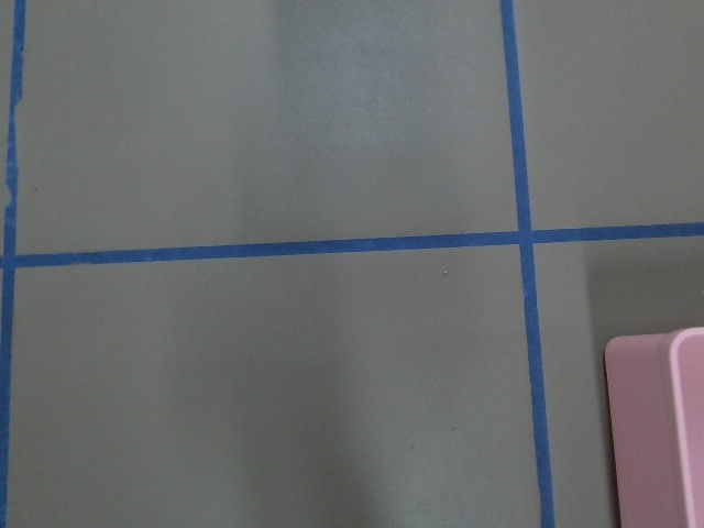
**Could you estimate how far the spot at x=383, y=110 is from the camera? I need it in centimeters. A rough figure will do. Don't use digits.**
Forty centimetres

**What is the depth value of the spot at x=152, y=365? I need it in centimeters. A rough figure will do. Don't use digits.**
Thirty-nine centimetres

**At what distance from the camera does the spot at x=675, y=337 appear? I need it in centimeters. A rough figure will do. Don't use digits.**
Twenty-seven centimetres

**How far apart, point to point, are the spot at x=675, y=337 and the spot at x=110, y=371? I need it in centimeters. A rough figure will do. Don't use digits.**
Thirty-eight centimetres

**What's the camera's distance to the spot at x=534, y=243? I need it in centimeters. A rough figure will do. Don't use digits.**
Thirty-nine centimetres

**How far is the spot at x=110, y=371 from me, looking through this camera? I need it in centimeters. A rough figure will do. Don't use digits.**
Thirty-nine centimetres

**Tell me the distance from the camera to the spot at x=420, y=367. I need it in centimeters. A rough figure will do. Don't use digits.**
Thirty-eight centimetres

